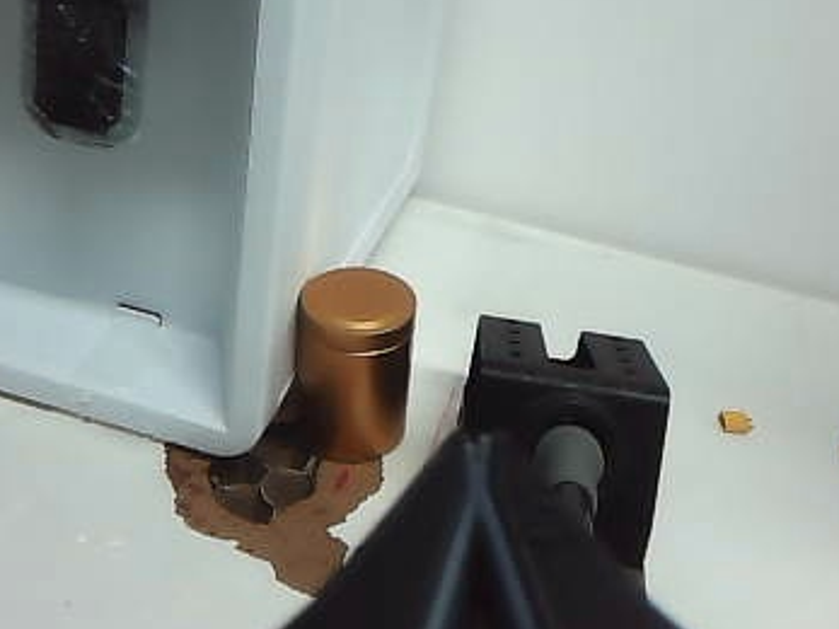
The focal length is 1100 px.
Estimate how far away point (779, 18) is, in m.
0.562
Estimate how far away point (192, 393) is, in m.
0.435
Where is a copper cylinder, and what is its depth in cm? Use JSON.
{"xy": [354, 308], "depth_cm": 42.4}
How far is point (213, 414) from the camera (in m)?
0.426
